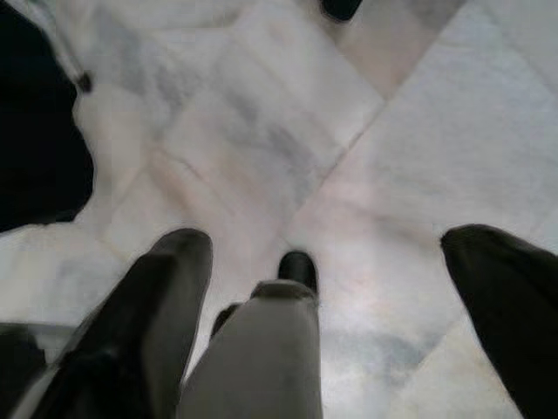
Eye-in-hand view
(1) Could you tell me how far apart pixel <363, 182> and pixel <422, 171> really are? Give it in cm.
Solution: 9.8
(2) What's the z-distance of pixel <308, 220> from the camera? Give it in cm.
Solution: 60.9
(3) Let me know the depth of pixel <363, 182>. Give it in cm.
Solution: 59.8
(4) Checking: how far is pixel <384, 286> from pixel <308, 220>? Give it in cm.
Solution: 16.8
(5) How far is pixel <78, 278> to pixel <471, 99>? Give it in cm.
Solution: 76.5
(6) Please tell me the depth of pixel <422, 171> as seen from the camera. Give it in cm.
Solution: 58.7
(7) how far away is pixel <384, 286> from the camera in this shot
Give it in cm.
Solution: 58.9
